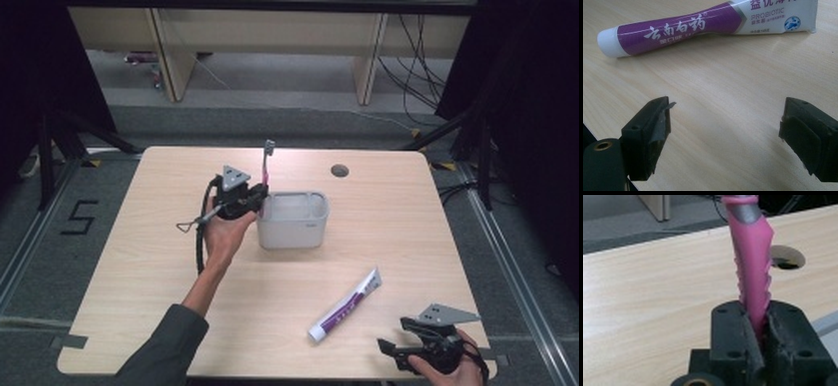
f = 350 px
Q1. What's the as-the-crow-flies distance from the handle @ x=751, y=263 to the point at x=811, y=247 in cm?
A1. Approx. 34.4 cm

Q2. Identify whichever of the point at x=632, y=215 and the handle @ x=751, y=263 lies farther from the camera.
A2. The point at x=632, y=215

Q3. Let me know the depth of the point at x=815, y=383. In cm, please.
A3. Approx. 7.5 cm

